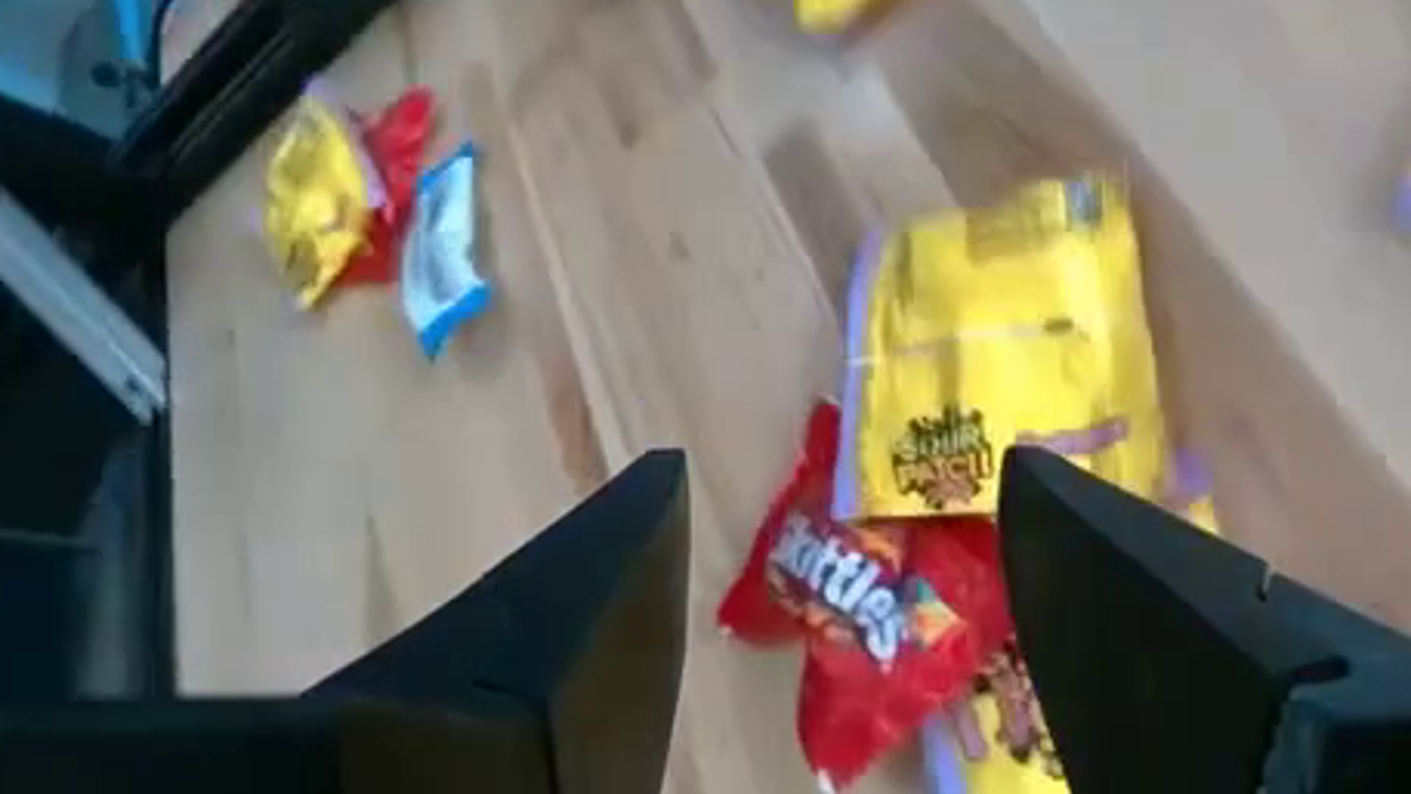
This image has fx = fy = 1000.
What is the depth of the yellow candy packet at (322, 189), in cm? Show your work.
Actual size: about 7.5 cm
Edges: (287, 289), (346, 123)
Apparent size = sqrt((346 - 287)^2 + (289 - 123)^2) = 176 px
Distance from the camera = focal length * actual size / apparent size = 1000 * 7.5 / 176 = 42.6 cm
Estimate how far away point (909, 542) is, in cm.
22.5
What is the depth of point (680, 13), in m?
0.357
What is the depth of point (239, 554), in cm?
40.2
